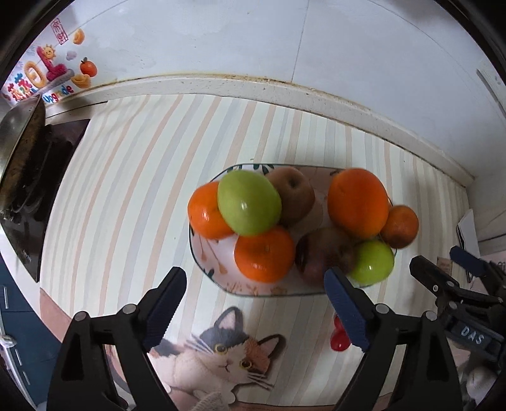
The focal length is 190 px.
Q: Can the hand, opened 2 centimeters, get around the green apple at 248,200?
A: nope
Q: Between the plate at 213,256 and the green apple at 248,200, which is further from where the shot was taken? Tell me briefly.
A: The farther one is the plate.
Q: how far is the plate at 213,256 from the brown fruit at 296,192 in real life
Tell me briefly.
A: 11.8 centimeters or so.
